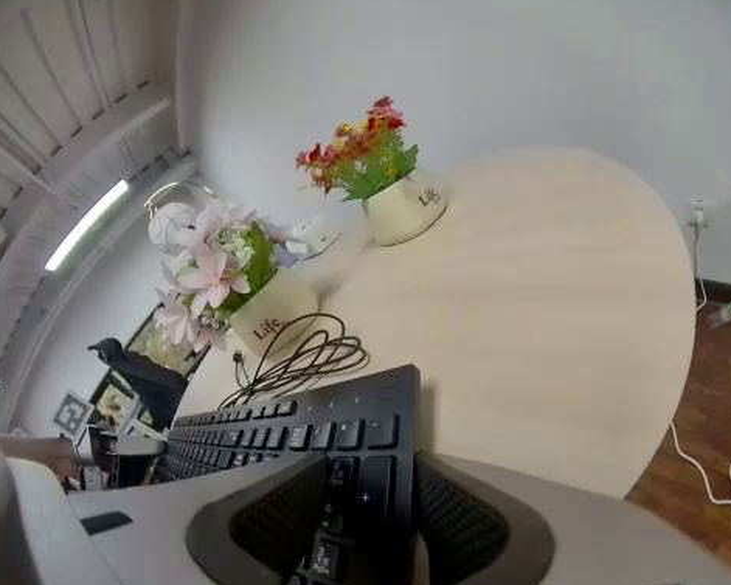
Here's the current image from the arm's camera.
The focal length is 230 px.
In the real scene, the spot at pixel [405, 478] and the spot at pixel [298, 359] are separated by 7.6 in, point to point.
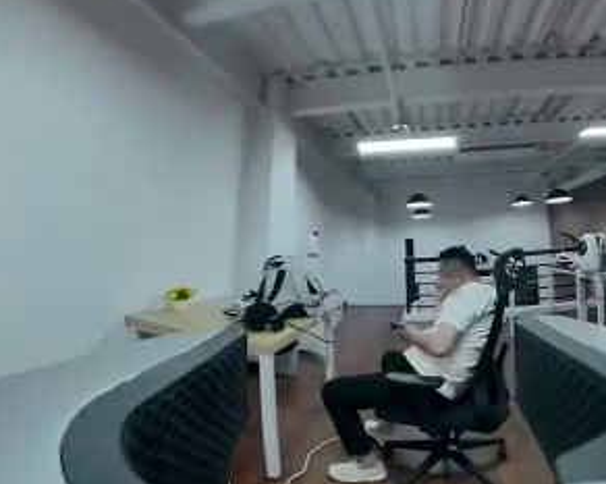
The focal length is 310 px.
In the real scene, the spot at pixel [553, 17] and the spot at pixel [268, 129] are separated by 114.2 in, point to point.
